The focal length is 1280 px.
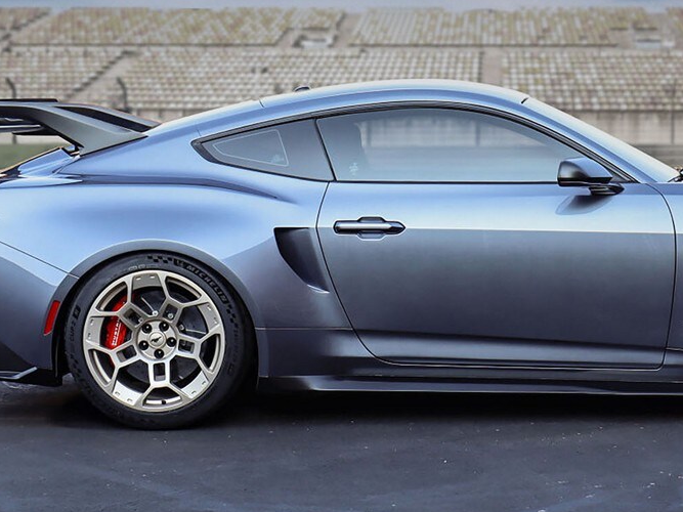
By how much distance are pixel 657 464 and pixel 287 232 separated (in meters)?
1.53

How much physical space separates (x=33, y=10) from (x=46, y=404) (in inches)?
2813

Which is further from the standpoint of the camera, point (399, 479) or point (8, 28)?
point (8, 28)

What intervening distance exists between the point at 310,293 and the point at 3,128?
144cm

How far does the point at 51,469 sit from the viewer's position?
4238 mm

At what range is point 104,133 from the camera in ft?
16.5

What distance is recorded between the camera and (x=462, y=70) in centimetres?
5464

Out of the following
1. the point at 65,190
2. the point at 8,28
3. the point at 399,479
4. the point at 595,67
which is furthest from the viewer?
the point at 8,28

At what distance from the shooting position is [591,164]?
447 centimetres

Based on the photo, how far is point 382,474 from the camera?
4027mm

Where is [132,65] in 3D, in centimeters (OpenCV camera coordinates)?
(-899, -829, 5705)

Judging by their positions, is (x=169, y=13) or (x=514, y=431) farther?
(x=169, y=13)

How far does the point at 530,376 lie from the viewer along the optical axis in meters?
4.58

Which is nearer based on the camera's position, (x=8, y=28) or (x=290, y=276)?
(x=290, y=276)

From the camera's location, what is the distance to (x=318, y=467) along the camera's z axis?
13.6ft

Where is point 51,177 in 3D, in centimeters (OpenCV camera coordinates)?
(-107, -29, 494)

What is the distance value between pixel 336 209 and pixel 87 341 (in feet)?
3.34

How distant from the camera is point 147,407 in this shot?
4.73 m

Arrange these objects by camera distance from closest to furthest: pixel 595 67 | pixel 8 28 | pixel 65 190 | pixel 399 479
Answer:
pixel 399 479 → pixel 65 190 → pixel 595 67 → pixel 8 28

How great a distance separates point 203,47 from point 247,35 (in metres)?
2.90

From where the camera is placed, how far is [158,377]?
4.73 metres

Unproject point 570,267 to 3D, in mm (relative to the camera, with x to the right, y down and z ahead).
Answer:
(805, 42, 4461)

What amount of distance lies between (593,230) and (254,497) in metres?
1.52
